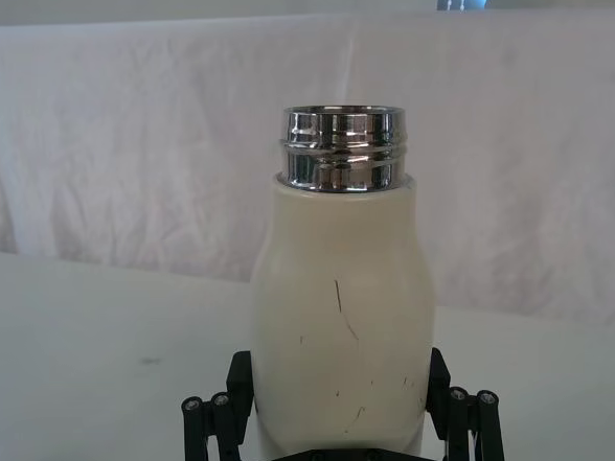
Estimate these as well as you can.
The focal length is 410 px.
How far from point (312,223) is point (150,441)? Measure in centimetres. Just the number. 24.5
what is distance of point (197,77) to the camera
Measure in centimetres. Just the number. 50.8
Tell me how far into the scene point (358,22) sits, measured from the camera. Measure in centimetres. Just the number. 43.9
